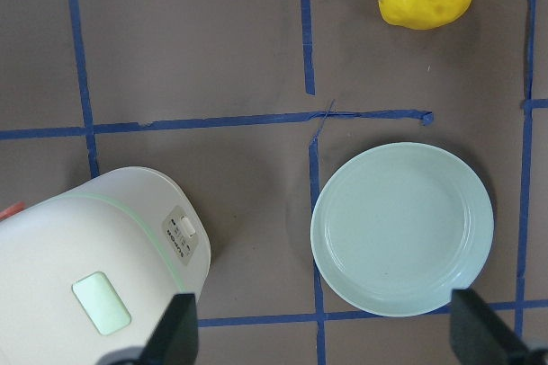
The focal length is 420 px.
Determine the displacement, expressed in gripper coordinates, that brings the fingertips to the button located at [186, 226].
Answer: Left 11.1 centimeters / down 3.7 centimeters / forward 23.5 centimeters
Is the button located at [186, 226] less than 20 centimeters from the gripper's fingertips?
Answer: No
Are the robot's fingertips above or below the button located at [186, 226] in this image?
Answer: Below
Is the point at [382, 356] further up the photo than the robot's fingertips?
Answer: No
